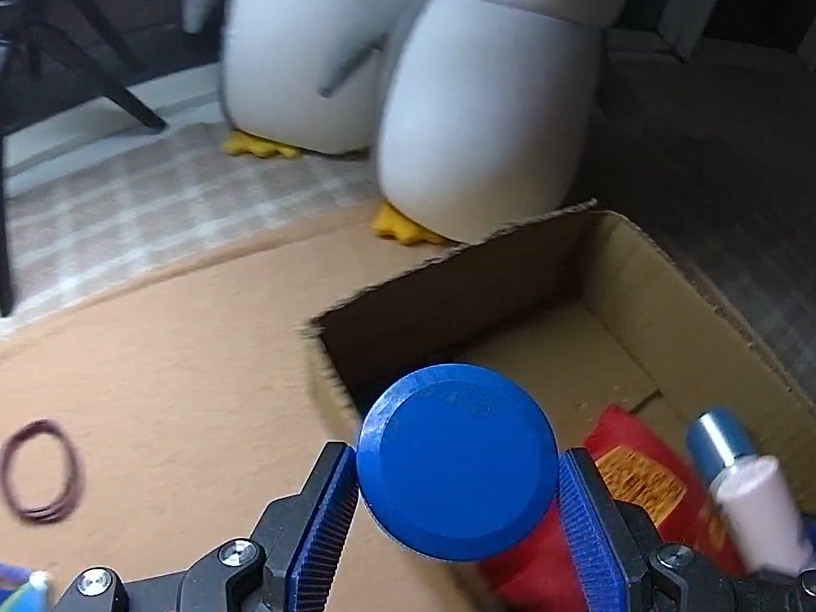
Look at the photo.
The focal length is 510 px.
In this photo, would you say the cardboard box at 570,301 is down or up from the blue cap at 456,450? up
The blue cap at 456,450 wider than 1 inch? yep
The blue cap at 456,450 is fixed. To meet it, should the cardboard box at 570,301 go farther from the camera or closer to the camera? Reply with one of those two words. closer
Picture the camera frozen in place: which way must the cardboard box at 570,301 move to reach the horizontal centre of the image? left
